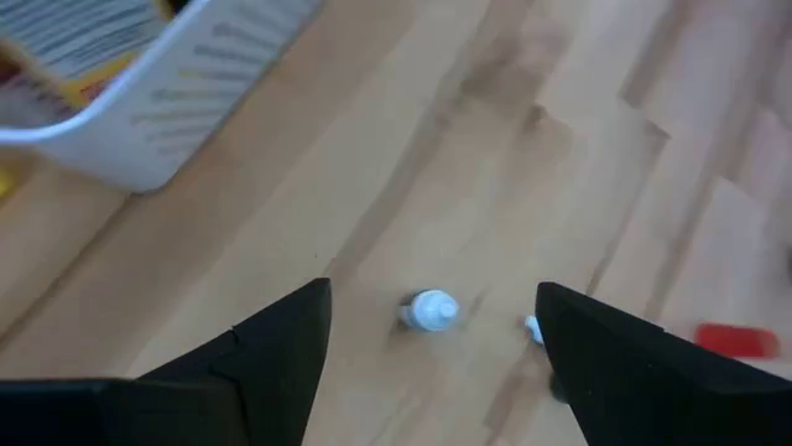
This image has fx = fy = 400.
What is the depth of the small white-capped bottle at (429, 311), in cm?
16.6
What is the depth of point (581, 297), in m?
0.09
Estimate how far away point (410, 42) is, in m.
0.23
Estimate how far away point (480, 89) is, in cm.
23.8
